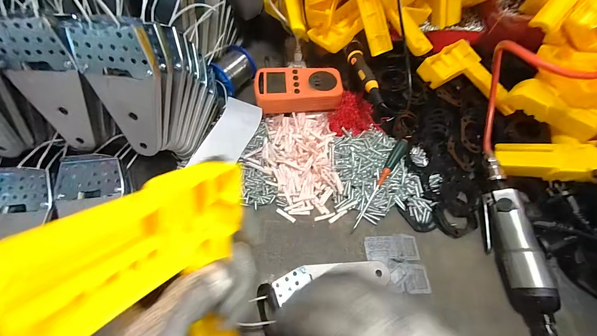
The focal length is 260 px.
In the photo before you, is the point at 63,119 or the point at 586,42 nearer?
the point at 63,119

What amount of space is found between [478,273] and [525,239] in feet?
0.225

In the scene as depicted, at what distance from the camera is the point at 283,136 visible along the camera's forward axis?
1.267 ft

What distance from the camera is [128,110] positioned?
0.883 feet

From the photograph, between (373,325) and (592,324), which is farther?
(592,324)

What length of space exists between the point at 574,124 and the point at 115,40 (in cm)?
55.6

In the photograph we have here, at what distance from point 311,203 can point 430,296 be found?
0.595 ft

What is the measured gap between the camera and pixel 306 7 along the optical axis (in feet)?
1.253

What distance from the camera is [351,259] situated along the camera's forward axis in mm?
333

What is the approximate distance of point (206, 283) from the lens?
0.475 ft

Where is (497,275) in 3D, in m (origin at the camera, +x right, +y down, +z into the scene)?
(0.249, 0.135, 0.332)

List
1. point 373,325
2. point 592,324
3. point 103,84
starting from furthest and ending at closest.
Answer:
1. point 592,324
2. point 103,84
3. point 373,325

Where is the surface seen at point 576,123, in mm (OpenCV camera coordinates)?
(380, -61, 361)

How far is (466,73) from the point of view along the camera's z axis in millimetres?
437

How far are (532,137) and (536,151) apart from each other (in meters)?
0.040

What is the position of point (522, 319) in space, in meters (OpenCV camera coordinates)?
(0.259, 0.176, 0.306)

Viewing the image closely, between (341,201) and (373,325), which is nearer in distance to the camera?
(373,325)

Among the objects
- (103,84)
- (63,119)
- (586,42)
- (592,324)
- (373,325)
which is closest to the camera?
(373,325)

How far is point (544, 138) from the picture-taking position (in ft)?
1.282

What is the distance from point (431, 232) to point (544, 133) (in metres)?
0.234

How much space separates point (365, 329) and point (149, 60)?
274mm

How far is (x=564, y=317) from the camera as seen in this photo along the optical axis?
30.6cm

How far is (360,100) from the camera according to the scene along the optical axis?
413mm
